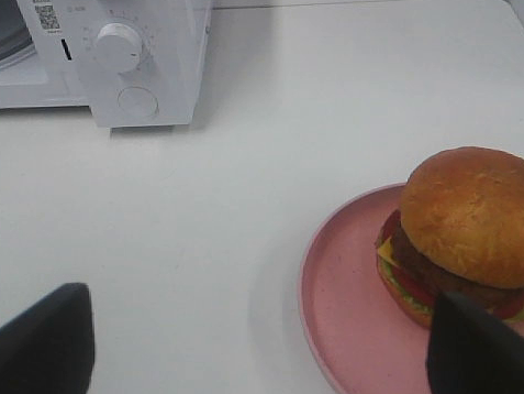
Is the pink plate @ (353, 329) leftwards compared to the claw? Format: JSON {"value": false}
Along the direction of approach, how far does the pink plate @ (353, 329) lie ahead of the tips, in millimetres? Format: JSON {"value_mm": 204}
